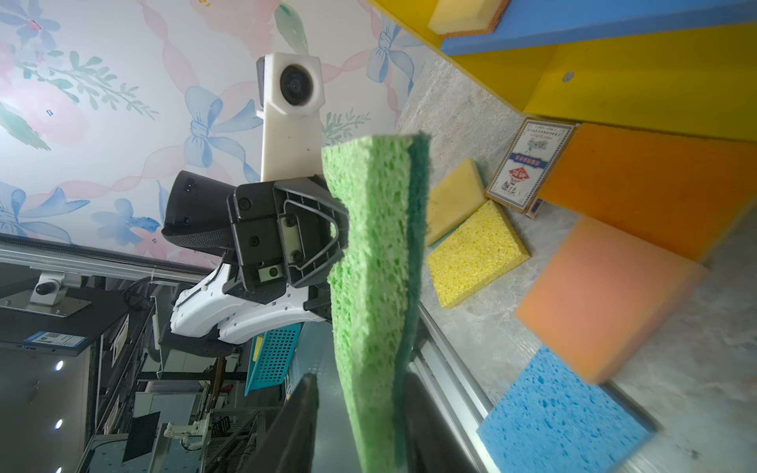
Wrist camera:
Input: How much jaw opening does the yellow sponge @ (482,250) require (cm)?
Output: Around 7.4 cm across.
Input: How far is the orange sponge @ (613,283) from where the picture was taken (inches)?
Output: 7.6 in, roughly.
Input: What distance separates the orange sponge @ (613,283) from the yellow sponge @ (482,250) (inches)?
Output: Roughly 4.9 in in a straight line.
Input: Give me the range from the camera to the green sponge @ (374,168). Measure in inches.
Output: Its depth is about 2.9 in.
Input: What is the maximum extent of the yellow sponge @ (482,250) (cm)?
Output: 12.0 cm or so.
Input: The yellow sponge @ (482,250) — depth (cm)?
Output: 30.9 cm.
